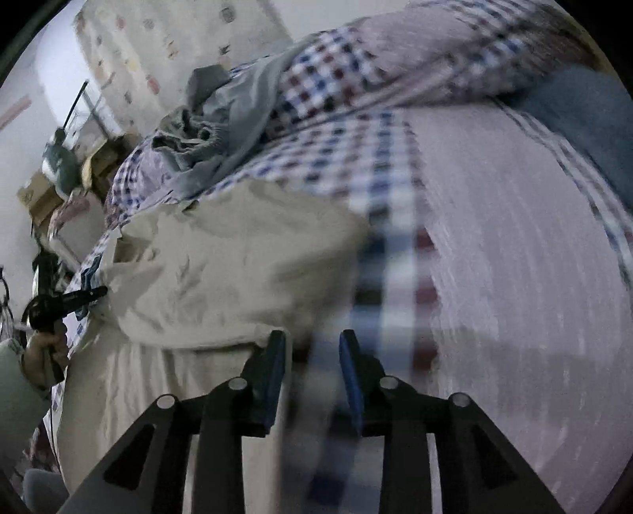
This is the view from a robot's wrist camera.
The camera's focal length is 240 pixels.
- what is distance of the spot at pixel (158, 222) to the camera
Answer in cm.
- 35.2 centimeters
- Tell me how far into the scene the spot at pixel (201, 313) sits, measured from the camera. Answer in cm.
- 20.9 centimeters
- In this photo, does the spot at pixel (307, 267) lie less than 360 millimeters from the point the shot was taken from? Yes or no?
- yes
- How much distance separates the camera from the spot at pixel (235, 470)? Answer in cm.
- 4.3 centimeters
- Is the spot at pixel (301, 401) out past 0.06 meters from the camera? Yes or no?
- yes
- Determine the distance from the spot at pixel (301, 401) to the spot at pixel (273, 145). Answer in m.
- 0.500 meters
